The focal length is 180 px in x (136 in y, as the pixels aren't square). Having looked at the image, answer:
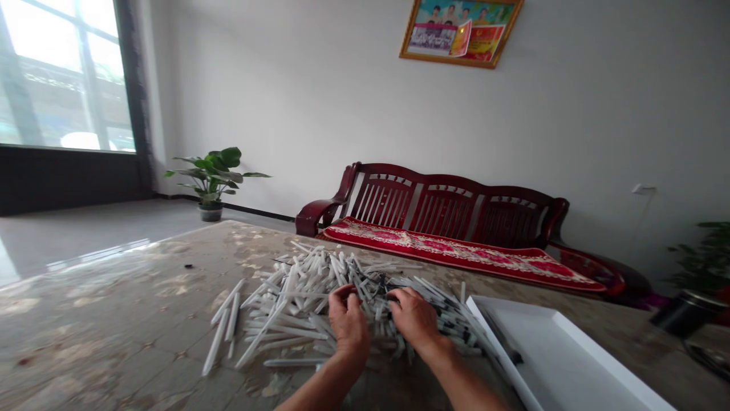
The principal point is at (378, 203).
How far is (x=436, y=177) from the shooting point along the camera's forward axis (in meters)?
1.474

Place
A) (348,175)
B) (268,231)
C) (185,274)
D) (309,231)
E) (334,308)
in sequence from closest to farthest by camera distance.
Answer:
(334,308)
(185,274)
(268,231)
(309,231)
(348,175)

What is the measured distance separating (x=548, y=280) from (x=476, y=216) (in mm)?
656

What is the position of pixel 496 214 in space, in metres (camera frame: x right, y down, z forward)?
(0.948, 0.120, 1.449)

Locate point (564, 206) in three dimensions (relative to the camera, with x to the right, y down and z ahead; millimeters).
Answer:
(1388, 38, 1344)

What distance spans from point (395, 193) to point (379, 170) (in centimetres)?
28.6

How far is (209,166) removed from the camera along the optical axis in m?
1.354

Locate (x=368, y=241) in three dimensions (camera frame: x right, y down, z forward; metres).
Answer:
(-0.061, 0.283, 1.000)

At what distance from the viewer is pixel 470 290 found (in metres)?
0.571

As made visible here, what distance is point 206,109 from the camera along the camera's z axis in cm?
135.9

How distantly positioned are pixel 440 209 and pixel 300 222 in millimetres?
1044

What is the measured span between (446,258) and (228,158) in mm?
1901

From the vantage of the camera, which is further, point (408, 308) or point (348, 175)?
point (348, 175)

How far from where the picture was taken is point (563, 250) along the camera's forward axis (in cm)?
127.5

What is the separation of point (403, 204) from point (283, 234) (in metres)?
0.969

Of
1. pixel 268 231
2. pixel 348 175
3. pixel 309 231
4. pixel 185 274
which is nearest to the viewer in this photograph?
pixel 185 274

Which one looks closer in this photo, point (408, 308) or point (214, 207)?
point (408, 308)

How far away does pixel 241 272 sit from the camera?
470 millimetres

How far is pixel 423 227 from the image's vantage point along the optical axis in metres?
1.467

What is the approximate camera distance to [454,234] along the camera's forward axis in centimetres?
145.6

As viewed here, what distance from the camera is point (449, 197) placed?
1462 millimetres

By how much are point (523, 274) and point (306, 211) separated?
1.259 metres

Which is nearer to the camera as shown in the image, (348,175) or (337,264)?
(337,264)
